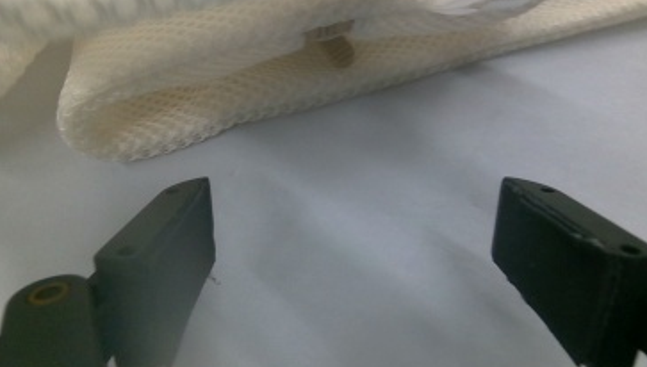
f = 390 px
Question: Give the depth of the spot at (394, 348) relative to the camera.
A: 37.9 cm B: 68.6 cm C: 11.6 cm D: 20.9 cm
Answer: C

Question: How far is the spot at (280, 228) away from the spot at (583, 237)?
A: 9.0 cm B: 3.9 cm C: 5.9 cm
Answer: A

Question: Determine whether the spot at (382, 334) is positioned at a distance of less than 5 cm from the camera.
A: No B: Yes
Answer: A

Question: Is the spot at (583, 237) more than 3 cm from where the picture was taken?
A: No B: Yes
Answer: B

